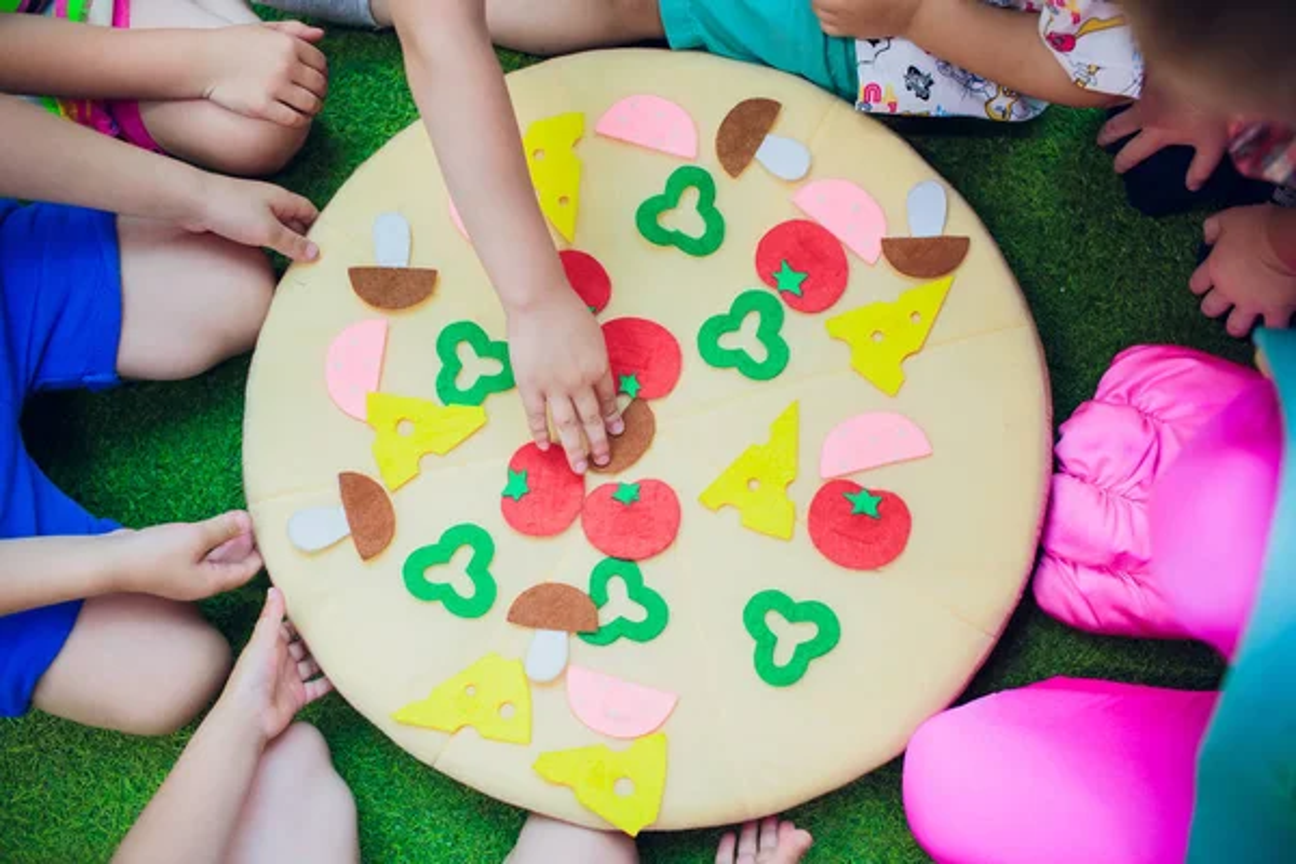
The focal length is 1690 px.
So how far away from us is the green pepper triangle at (793,616) in this picture? No need to be exact.
Answer:
143 centimeters.
The red tomato slice at (631,519) is how far from the brown mushroom cap at (925,255)? No need to be exact.
Answer:
35 centimeters.
What's the depth to the red tomato slice at (631,519)? No need to be exact.
Answer:
146 centimeters.
camera to the beige felt pizza crust at (685,452) distance pls
No need to be exact.
Answer:
147 centimeters.
